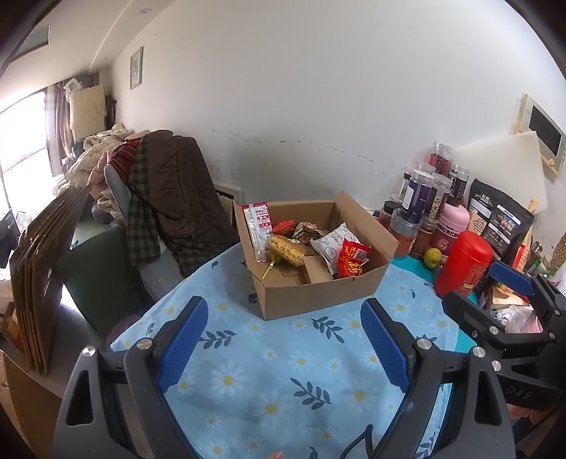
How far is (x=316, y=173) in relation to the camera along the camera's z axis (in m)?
0.769

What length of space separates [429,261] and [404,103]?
1.508 feet

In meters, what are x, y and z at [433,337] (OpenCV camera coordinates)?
(0.287, 0.187, 0.305)

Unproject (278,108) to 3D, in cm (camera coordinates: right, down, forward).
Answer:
(-1.4, -50.0, 72.4)

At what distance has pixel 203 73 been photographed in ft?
2.703

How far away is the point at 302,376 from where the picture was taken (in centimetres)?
26.6

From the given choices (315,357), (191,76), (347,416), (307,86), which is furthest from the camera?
(191,76)

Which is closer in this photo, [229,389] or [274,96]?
[229,389]

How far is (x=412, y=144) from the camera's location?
1.717 ft

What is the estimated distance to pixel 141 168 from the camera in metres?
0.642

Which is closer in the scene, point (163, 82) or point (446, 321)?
point (446, 321)

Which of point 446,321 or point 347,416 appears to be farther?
point 446,321

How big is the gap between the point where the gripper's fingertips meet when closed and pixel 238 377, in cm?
21.4

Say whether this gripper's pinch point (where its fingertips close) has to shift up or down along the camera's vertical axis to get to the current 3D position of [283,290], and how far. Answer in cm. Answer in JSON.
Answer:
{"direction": "down", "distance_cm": 4.0}

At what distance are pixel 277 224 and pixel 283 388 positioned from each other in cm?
33.9

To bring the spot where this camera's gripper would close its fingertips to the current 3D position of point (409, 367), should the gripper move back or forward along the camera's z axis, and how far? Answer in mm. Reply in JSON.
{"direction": "back", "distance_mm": 68}

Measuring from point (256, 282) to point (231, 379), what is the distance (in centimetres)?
15.8

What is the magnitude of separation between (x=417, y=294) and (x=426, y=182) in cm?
24.7

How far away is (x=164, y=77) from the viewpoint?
989mm

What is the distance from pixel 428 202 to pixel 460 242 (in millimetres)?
134

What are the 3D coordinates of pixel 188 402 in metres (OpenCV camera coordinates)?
(-0.127, 0.221, 0.211)

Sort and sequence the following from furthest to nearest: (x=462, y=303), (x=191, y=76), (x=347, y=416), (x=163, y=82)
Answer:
(x=163, y=82), (x=191, y=76), (x=347, y=416), (x=462, y=303)

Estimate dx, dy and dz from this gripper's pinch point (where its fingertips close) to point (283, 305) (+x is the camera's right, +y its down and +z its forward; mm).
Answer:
(2, 70, 201)

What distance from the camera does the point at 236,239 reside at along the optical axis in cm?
102.6

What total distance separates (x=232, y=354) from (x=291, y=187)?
27.49 inches

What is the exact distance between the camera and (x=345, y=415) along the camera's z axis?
21.2 centimetres

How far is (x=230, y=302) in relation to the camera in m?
0.361
